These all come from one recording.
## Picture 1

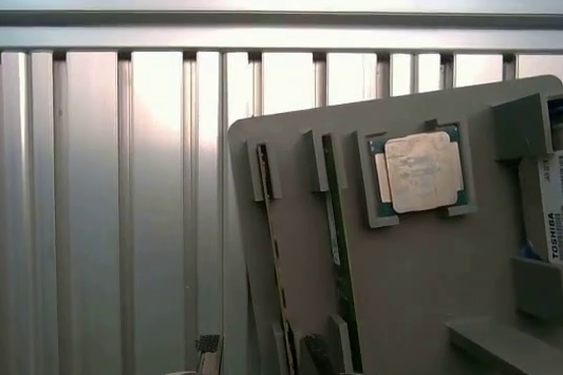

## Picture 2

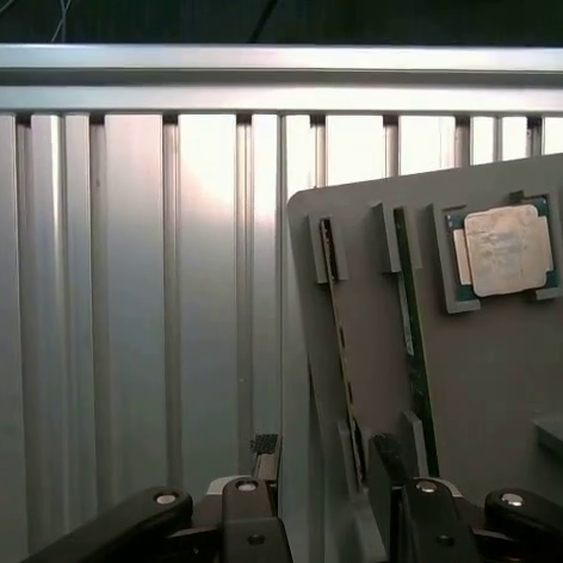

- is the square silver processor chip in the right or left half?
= right
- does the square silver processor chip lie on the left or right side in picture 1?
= right
